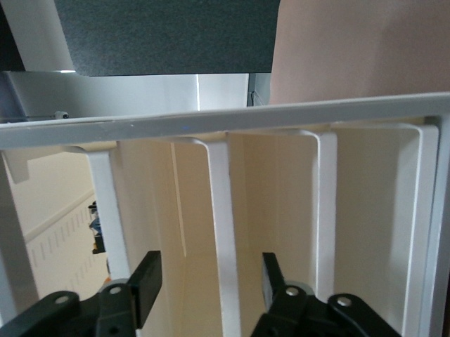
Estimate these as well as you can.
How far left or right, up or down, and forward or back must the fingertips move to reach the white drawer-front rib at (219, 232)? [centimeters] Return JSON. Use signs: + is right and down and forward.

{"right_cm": 0.5, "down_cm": -2.4, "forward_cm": 0.7}

